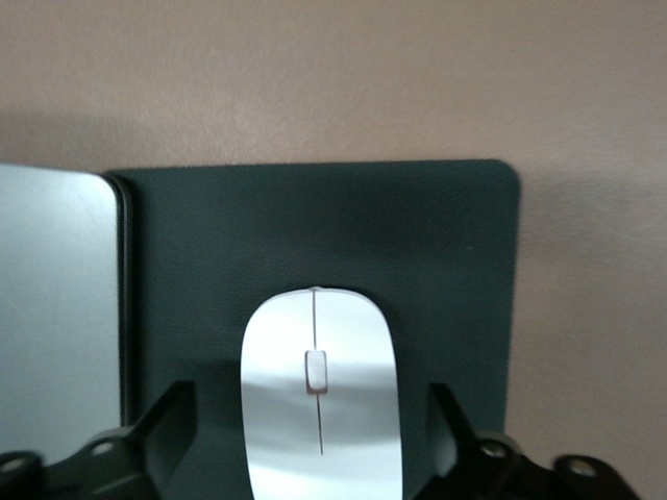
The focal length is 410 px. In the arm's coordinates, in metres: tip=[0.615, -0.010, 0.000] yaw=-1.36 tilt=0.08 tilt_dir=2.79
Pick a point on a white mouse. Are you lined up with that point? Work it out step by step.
White mouse: at (318, 395)
Where the gripper would land: (311, 407)
Error right in the image ≈ 0.005 m
Error up in the image ≈ 0.012 m
Image right, in the arm's axes = (cos(yaw), sin(yaw)) = (cos(-1.36), sin(-1.36)) = (0.209, -0.978)
Image up, in the arm's axes = (-sin(yaw), cos(yaw)) = (0.978, 0.209)
Move = error right * image right + error up * image up = 0.005 * (0.209, -0.978) + 0.012 * (0.978, 0.209) = (0.013, -0.002) m
Target = tip + move = (0.615, -0.010) + (0.013, -0.002) = (0.628, -0.012) m
Distance to move = sqrt(0.013^2 + (-0.002)^2) = 0.013 m
Lined up (within 0.02 m)? 0.013 < 0.02, so yes
